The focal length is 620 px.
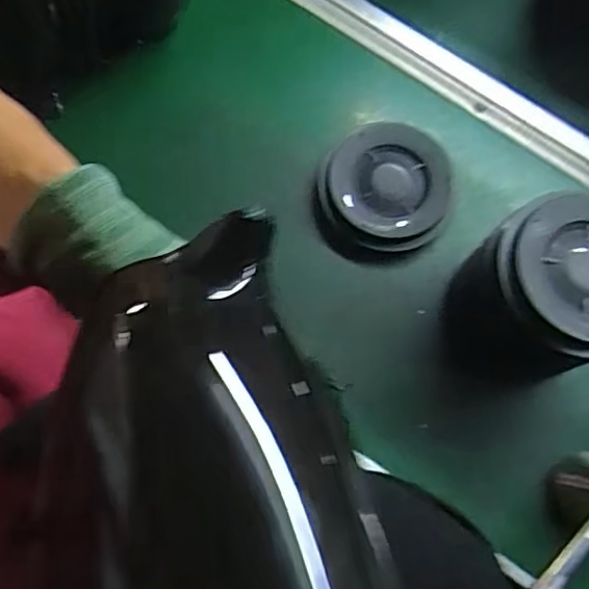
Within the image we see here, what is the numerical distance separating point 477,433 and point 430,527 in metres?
0.107

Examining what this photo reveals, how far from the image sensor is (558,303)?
17.16 inches

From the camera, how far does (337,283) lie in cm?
55.4

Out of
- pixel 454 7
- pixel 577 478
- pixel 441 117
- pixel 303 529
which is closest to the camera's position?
pixel 303 529

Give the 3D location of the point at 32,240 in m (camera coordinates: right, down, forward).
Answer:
(-0.116, -0.024, 0.276)

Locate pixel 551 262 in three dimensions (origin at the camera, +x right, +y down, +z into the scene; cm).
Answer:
(18.1, -2.2, 44.1)

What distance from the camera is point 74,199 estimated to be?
0.870ft

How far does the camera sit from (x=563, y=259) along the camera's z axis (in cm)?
44.2

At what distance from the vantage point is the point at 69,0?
54.9cm

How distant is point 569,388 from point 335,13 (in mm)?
424

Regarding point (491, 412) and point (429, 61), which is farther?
point (429, 61)

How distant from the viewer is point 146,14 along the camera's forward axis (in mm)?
563

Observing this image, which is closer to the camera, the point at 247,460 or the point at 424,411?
the point at 247,460

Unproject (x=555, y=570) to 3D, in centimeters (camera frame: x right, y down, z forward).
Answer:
(18.7, 19.9, 44.9)

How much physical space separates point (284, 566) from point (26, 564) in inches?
5.77

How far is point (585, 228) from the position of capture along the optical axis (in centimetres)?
44.7

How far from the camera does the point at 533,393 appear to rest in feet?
1.758

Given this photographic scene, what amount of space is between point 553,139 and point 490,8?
18.1 centimetres

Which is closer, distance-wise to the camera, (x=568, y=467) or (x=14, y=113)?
(x=14, y=113)

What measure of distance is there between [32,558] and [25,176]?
20.4 cm

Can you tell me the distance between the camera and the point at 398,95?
1.947 feet

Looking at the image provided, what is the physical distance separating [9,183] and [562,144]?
512mm

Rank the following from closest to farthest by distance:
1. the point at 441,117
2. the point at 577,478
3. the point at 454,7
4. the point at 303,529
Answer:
1. the point at 303,529
2. the point at 577,478
3. the point at 441,117
4. the point at 454,7
